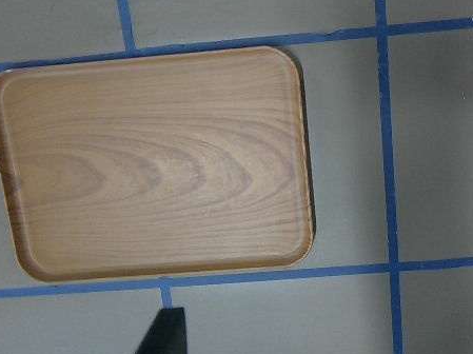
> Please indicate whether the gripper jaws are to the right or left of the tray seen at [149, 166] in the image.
right
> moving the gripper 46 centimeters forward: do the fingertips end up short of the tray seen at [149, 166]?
no
